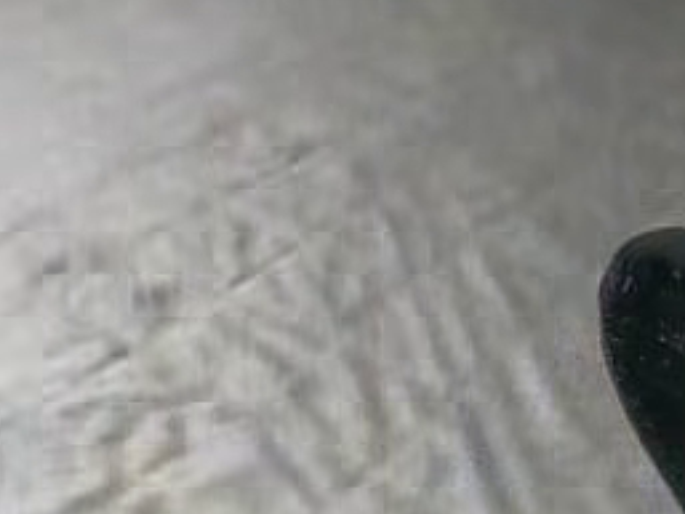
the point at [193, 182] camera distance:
932 millimetres
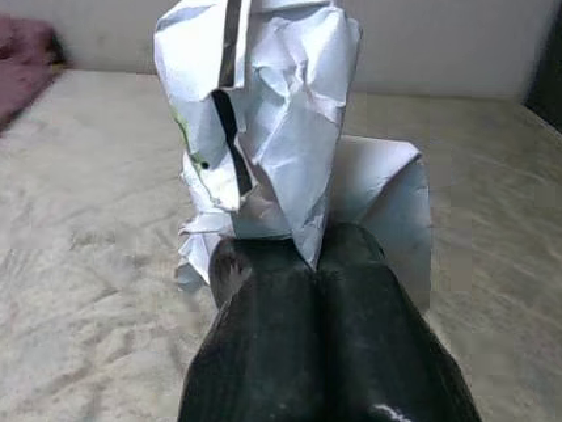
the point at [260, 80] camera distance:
83 millimetres
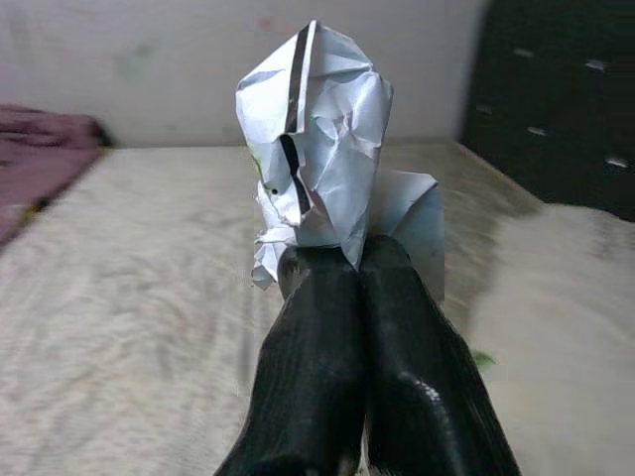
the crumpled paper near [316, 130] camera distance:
82 millimetres
